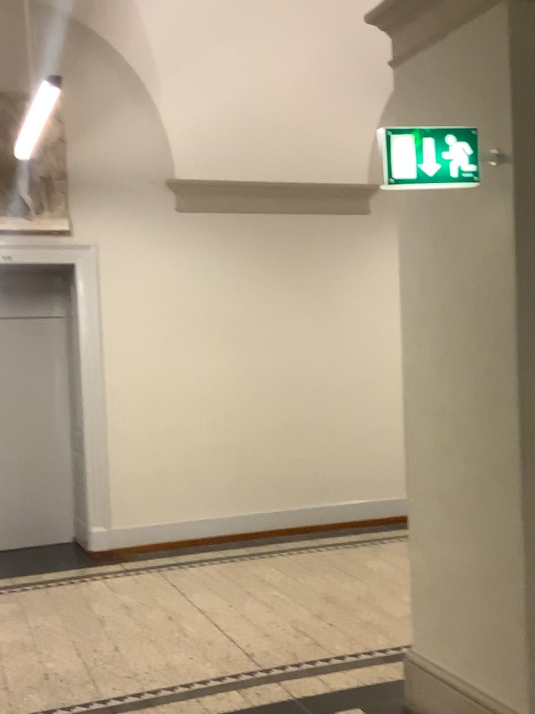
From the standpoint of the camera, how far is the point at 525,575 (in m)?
2.98

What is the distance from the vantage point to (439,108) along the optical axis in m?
3.36

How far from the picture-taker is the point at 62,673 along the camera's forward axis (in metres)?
4.02

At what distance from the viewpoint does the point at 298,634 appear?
4.52 m

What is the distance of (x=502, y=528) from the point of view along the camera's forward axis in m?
3.11

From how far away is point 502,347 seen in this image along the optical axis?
3.08 m

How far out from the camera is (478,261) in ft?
10.4

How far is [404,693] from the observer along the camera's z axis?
3807 millimetres

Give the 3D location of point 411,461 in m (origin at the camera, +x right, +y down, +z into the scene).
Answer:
(0.63, 0.46, 3.65)

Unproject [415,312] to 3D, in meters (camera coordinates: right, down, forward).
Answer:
(0.63, -0.19, 3.60)

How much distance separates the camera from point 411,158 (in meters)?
2.94

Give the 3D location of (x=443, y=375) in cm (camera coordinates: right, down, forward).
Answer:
(70, 7, 338)
